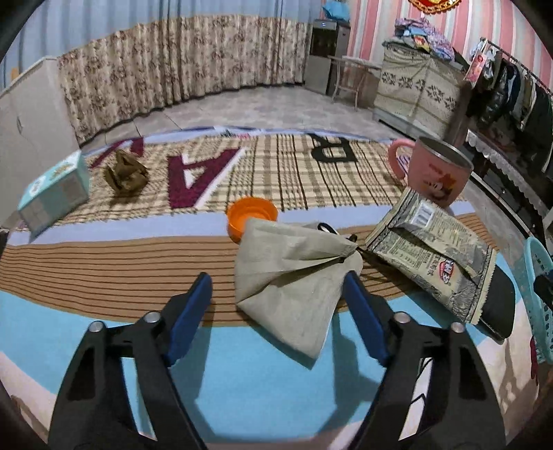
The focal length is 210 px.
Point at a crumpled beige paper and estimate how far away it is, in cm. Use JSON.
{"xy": [294, 273], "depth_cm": 12.5}
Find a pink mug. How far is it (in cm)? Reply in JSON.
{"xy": [436, 173], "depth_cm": 17.1}
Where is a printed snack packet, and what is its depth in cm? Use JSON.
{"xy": [436, 256], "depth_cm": 13.5}
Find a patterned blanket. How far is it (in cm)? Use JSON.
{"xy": [104, 263], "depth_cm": 13.2}
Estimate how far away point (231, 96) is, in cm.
195.0
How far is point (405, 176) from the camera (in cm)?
24.2
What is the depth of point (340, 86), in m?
2.081
